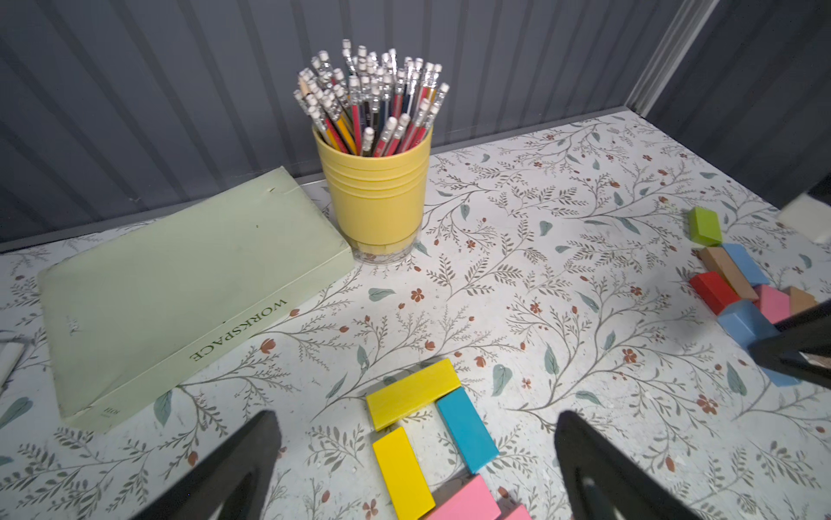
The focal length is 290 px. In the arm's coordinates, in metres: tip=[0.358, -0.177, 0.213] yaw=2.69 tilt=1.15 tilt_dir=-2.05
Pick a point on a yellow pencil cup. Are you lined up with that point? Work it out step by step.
Yellow pencil cup: at (376, 186)
Spot straight below the gripper: (403, 476)
Error right in the image ≈ -0.032 m
Error up in the image ≈ 0.200 m
Image right, in the arm's axes = (cos(yaw), sin(yaw)) = (cos(2.69), sin(2.69)) = (-0.900, 0.436)
Image up, in the arm's axes = (-sin(yaw), cos(yaw)) = (-0.436, -0.900)
Move = error right × image right + error up × image up = -0.032 × (-0.900, 0.436) + 0.200 × (-0.436, -0.900) = (-0.058, -0.194) m
New position = tip + move = (0.358, -0.177) + (-0.058, -0.194) = (0.300, -0.371) m
Distance to move = √((-0.058)² + (-0.194)²) = 0.202 m
Lined up (within 0.02 m)? 0.202 ≥ 0.02, so no
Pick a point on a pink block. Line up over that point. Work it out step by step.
Pink block: at (474, 497)
Spot straight below the gripper: (403, 476)
Error right in the image ≈ 0.056 m
Error up in the image ≈ -0.013 m
Image right, in the arm's axes = (cos(yaw), sin(yaw)) = (cos(2.69), sin(2.69)) = (-0.900, 0.436)
Image up, in the arm's axes = (-sin(yaw), cos(yaw)) = (-0.436, -0.900)
Move = error right × image right + error up × image up = 0.056 × (-0.900, 0.436) + (-0.013) × (-0.436, -0.900) = (-0.045, 0.036) m
New position = tip + move = (0.358, -0.177) + (-0.045, 0.036) = (0.313, -0.141) m
Distance to move = √((-0.045)² + 0.036²) = 0.058 m
Lined up before moving (within 0.02 m)? 0.058 ≥ 0.02, so no
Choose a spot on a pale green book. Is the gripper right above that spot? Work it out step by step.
Pale green book: at (157, 300)
Spot straight below the gripper: (403, 476)
Error right in the image ≈ -0.252 m
Error up in the image ≈ 0.134 m
Image right, in the arm's axes = (cos(yaw), sin(yaw)) = (cos(2.69), sin(2.69)) = (-0.900, 0.436)
Image up, in the arm's axes = (-sin(yaw), cos(yaw)) = (-0.436, -0.900)
Move = error right × image right + error up × image up = -0.252 × (-0.900, 0.436) + 0.134 × (-0.436, -0.900) = (0.168, -0.230) m
New position = tip + move = (0.358, -0.177) + (0.168, -0.230) = (0.526, -0.407) m
Distance to move = √(0.168² + (-0.230)²) = 0.285 m
Lined up (within 0.02 m)? 0.285 ≥ 0.02, so no
